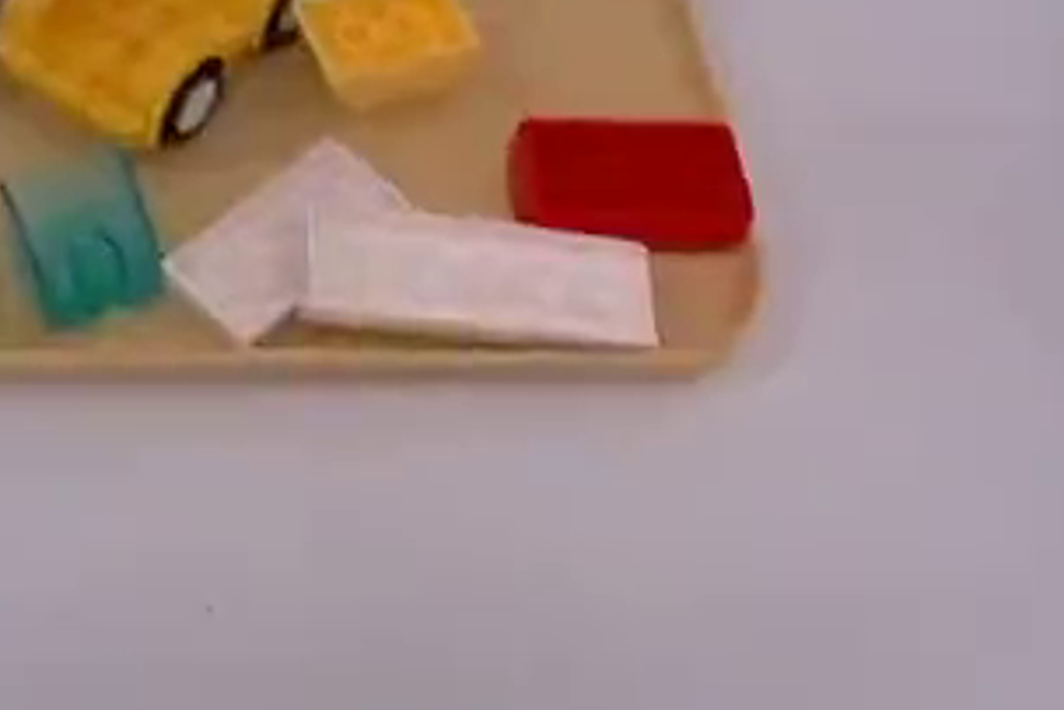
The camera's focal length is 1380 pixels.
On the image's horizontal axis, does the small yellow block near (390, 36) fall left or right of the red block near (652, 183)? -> Left
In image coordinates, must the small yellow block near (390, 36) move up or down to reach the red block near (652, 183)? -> Down
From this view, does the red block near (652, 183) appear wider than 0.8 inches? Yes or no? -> Yes
